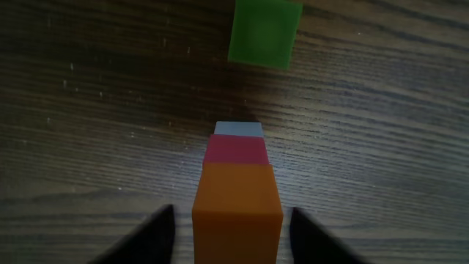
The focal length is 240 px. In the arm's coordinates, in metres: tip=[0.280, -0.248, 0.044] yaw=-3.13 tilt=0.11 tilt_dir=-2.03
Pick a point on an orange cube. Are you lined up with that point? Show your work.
Orange cube: at (237, 192)
Where the gripper would land: (231, 159)
Error right in the image ≈ 0.003 m
Error up in the image ≈ 0.022 m (measured parallel to the ground, though from here the point appears below the landing spot)
Image right, in the arm's axes = (cos(yaw), sin(yaw)) = (cos(-3.13), sin(-3.13)) = (-1.000, -0.012)
Image up, in the arm's axes = (-sin(yaw), cos(yaw)) = (0.012, -1.000)
Move = error right × image right + error up × image up = 0.003 × (-1.000, -0.012) + 0.022 × (0.012, -1.000) = (-0.003, -0.022) m
New position = tip + move = (0.280, -0.248) + (-0.003, -0.022) = (0.277, -0.270) m
Distance to move = √((-0.003)² + (-0.022)²) = 0.022 m
Lined up (within 0.02 m)? 0.022 ≥ 0.02, so no
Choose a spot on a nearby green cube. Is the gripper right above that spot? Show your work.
Nearby green cube: at (264, 33)
Where the gripper would land: (231, 159)
Error right in the image ≈ 0.014 m
Error up in the image ≈ 0.071 m
Image right, in the arm's axes = (cos(yaw), sin(yaw)) = (cos(-3.13), sin(-3.13)) = (-1.000, -0.012)
Image up, in the arm's axes = (-sin(yaw), cos(yaw)) = (0.012, -1.000)
Move = error right × image right + error up × image up = 0.014 × (-1.000, -0.012) + 0.071 × (0.012, -1.000) = (-0.013, -0.071) m
New position = tip + move = (0.280, -0.248) + (-0.013, -0.071) = (0.267, -0.319) m
Distance to move = √((-0.013)² + (-0.071)²) = 0.072 m
Lined up (within 0.02 m)? 0.072 ≥ 0.02, so no
